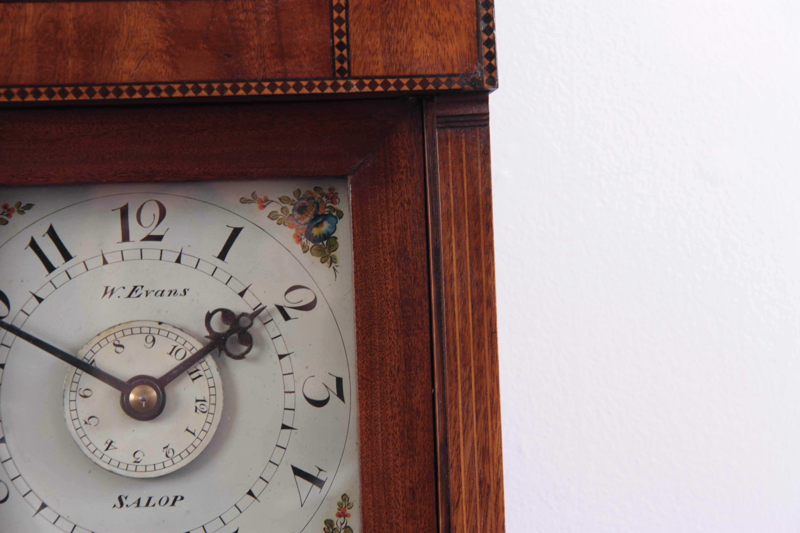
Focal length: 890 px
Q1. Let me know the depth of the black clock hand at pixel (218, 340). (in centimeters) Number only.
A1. 41

